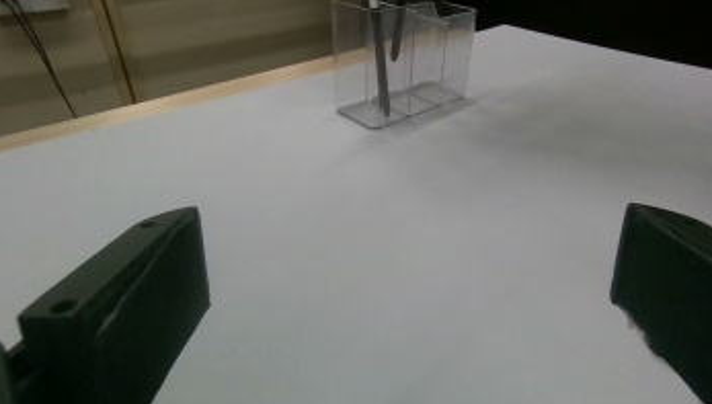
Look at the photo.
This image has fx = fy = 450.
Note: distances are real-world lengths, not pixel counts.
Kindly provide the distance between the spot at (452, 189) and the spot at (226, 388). approximately 194 mm
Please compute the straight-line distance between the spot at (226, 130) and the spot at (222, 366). approximately 242 mm
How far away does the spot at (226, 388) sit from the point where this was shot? approximately 189 mm
